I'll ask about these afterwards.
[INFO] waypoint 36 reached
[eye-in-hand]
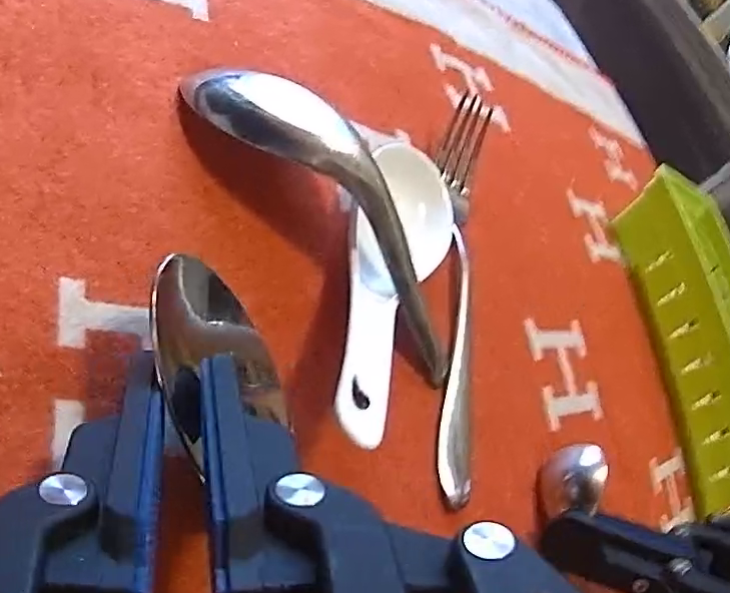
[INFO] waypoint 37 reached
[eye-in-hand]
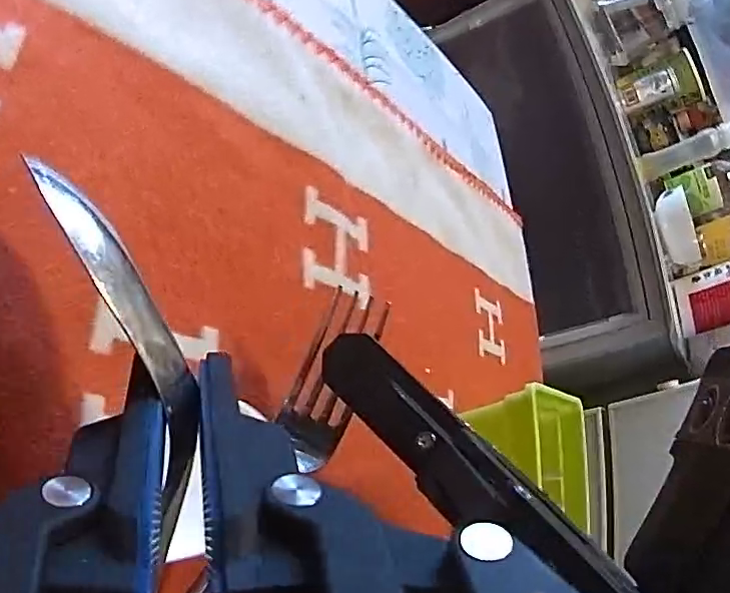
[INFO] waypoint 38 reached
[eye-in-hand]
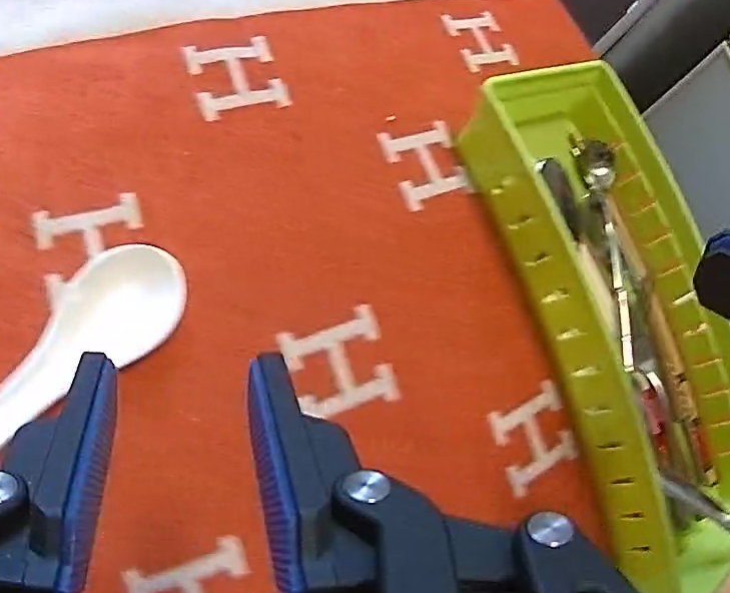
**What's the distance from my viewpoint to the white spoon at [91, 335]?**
21.4 centimeters.

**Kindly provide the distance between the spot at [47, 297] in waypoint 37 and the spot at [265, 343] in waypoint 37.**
7.7 centimeters.

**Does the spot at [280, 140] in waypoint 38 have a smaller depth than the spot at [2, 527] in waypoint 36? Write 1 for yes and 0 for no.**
0

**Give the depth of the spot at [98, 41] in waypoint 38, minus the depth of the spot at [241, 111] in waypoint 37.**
5.0 centimeters.

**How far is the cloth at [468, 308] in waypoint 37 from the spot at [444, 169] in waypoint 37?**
8.6 centimeters.

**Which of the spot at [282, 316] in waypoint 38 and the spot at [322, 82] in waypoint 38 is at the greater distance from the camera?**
The spot at [322, 82] in waypoint 38.

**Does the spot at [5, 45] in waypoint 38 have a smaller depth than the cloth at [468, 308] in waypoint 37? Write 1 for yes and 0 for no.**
1

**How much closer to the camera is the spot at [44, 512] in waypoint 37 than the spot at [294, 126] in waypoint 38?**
22.0 centimeters.

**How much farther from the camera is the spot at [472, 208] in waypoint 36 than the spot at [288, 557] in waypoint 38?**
16.6 centimeters.

